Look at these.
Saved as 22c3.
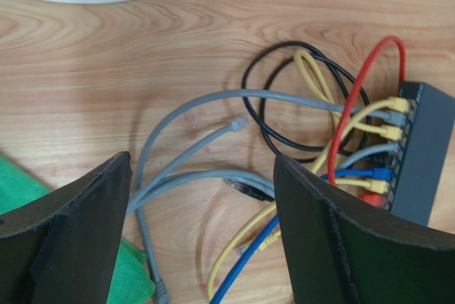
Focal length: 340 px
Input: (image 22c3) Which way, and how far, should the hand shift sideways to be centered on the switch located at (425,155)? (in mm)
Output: 251 mm to the right, roughly.
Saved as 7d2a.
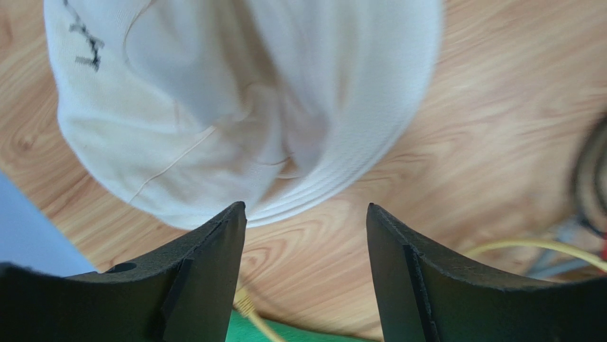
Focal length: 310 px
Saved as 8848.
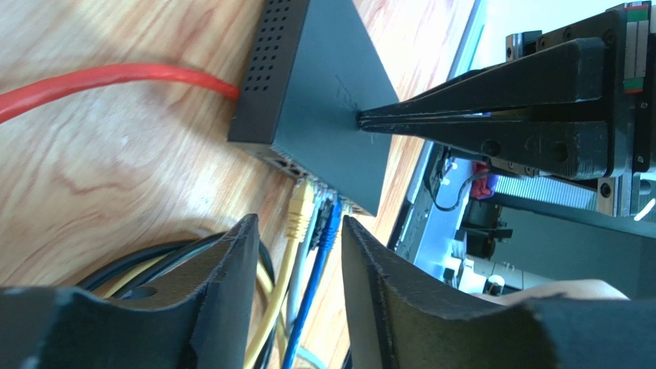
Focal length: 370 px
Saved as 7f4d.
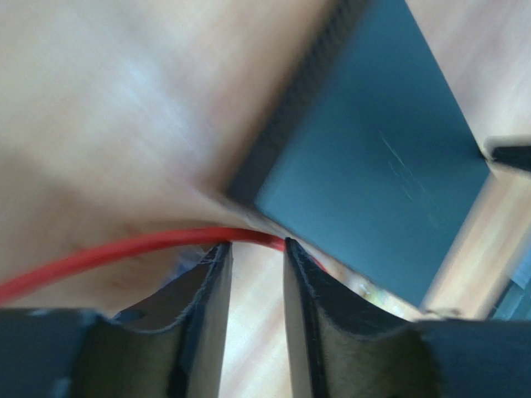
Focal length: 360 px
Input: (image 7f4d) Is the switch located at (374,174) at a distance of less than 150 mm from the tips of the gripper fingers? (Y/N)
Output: Y
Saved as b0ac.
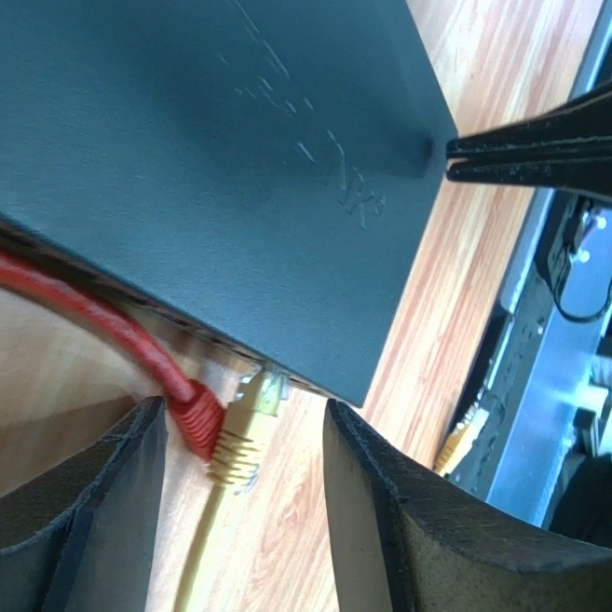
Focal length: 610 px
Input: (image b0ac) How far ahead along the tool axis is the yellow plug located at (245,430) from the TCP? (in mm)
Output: 6 mm.
